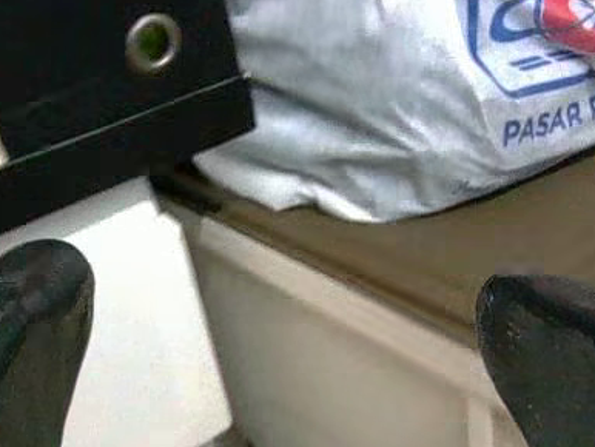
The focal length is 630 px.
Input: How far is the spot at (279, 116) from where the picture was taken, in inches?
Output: 15.5 in
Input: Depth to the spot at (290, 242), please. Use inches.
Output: 13.5 in
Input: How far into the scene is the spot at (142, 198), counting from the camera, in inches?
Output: 13.1 in
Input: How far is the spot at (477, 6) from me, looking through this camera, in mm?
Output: 354 mm
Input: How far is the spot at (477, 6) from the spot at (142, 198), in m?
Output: 0.210 m
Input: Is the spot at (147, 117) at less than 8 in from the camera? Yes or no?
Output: No
